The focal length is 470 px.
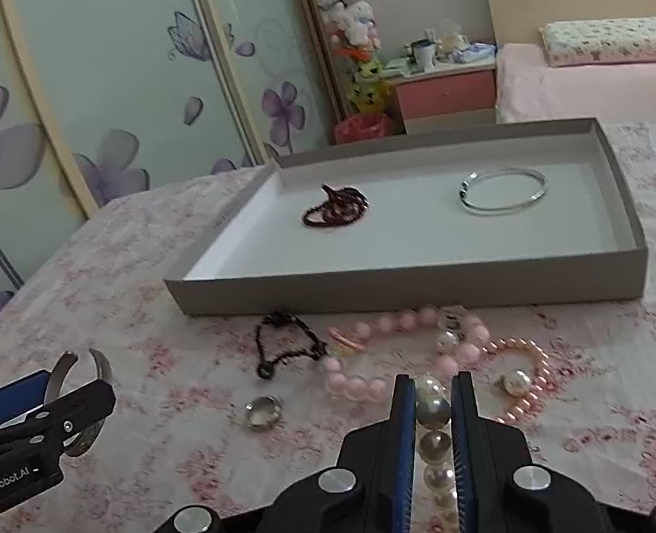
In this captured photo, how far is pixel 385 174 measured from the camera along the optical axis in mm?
441

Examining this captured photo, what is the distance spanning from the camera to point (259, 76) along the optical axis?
1799 millimetres

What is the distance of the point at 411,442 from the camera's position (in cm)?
9.1

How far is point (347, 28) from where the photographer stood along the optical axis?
199.3cm

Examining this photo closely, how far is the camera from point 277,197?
19.00 inches

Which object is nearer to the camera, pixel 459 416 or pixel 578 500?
pixel 578 500

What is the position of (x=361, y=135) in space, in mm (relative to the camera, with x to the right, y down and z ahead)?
(135, -576, 2021)

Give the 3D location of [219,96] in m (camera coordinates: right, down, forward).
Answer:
(-0.415, -0.602, 1.600)

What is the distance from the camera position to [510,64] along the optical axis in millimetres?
1660

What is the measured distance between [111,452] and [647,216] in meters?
0.398

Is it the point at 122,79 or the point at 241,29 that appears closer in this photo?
the point at 122,79

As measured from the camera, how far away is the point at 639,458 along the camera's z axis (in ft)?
0.499

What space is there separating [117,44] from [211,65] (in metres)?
0.443

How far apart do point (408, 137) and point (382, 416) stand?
11.32 inches

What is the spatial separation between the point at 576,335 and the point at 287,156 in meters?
0.353

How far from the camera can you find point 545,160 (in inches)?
14.51

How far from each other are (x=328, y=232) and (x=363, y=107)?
1.966m

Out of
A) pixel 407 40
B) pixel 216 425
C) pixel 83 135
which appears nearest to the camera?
pixel 216 425

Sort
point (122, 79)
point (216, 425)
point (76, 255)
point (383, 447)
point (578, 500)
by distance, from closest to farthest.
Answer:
1. point (578, 500)
2. point (383, 447)
3. point (216, 425)
4. point (76, 255)
5. point (122, 79)

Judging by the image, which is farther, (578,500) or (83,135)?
(83,135)

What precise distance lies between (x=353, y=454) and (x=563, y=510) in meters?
0.042

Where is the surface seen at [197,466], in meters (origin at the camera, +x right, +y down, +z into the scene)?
(-0.077, 0.108, 0.238)

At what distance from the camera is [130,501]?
23.1cm
